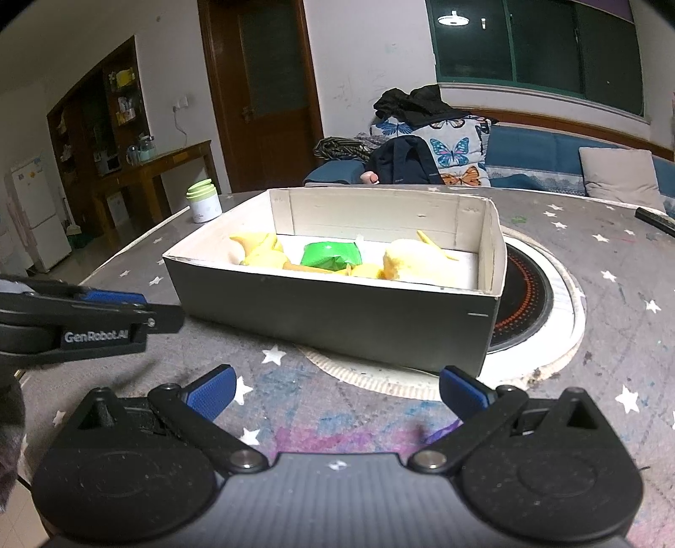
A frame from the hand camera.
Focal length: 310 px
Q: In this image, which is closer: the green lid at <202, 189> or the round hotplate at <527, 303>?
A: the round hotplate
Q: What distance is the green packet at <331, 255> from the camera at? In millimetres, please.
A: 299 mm
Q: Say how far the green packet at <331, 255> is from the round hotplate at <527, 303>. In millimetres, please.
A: 196 mm
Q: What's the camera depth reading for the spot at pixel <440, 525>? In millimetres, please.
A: 37 mm
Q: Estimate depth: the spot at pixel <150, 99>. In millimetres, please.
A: 2060 mm
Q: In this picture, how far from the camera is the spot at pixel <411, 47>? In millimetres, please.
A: 1473 mm
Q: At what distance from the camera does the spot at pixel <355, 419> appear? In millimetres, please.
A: 187 mm
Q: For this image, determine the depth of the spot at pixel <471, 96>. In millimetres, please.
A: 1860 mm
